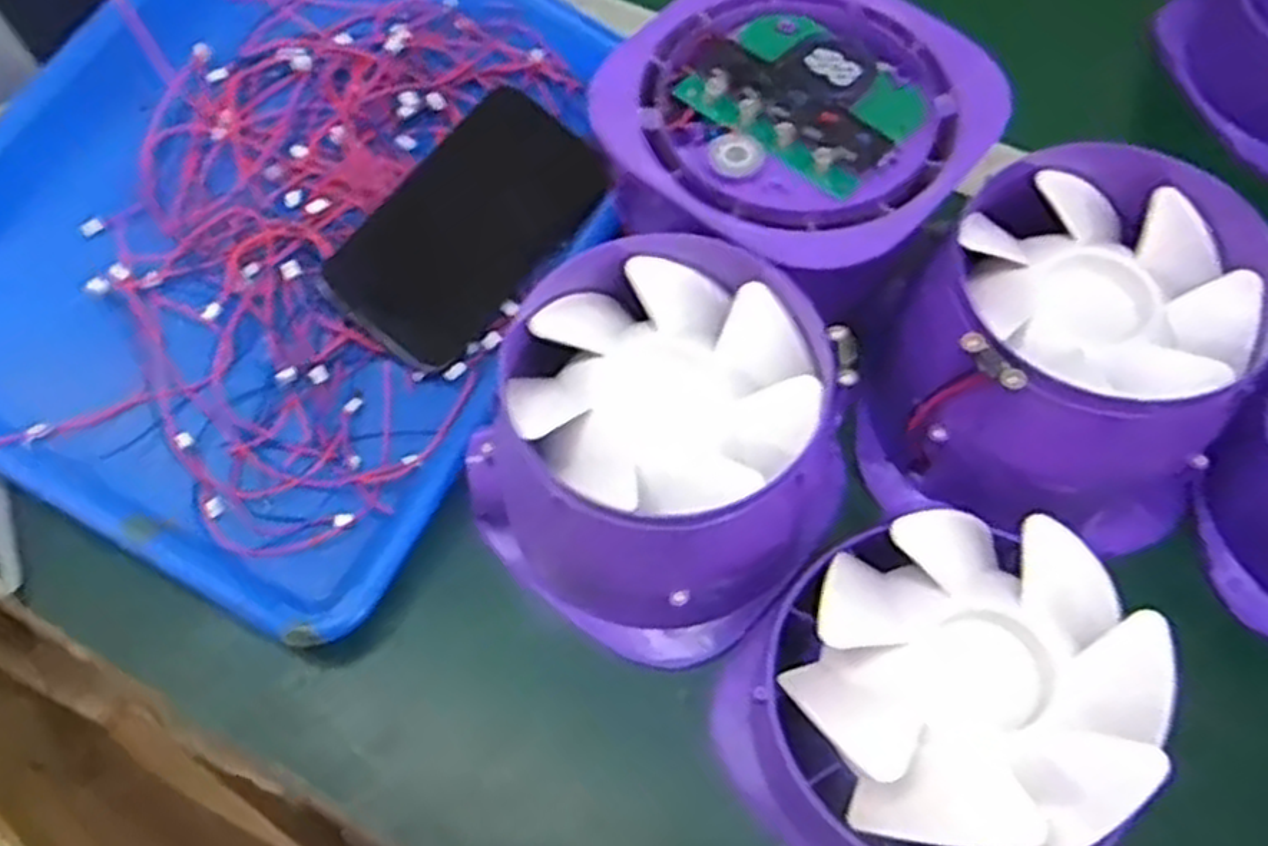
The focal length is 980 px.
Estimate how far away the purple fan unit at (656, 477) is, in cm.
37.9
